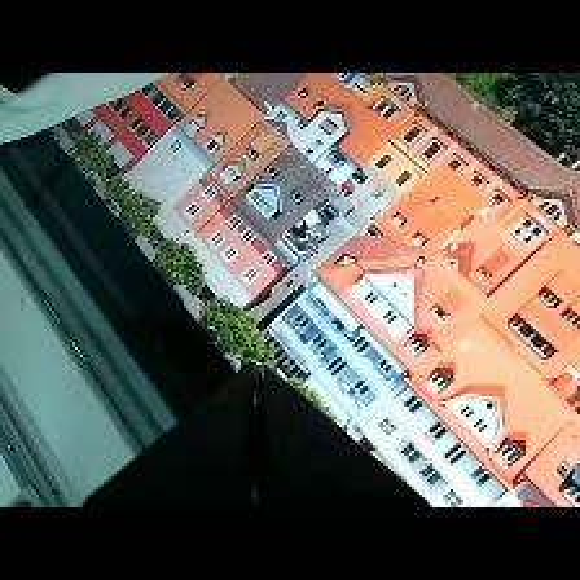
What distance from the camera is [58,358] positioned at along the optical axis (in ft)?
1.814

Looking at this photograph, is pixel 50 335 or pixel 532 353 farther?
pixel 50 335

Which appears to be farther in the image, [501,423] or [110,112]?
[110,112]

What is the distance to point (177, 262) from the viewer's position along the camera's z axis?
50.5cm

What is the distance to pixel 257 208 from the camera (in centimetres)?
48.1

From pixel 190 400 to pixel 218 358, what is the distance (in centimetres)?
4.2

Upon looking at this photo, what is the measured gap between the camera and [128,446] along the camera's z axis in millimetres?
509

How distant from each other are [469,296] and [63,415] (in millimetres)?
361

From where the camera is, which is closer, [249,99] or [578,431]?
[578,431]

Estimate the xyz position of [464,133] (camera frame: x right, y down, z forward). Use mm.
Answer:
(153, -136, 428)

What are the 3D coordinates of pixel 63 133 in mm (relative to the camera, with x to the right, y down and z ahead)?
(-186, -186, 586)

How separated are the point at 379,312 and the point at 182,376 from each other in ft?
0.556

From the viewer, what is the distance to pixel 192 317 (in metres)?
0.490

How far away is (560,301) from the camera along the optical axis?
38.5 centimetres

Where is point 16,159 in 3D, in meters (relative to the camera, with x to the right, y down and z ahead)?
(-0.242, -0.168, 0.612)

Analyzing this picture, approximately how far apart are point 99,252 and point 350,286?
242 mm

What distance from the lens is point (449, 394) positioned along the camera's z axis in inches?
15.64

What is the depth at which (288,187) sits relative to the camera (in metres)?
0.474

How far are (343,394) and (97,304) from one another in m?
0.247

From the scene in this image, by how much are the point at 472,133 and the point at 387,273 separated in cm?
11.7

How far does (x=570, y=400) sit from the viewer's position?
370mm
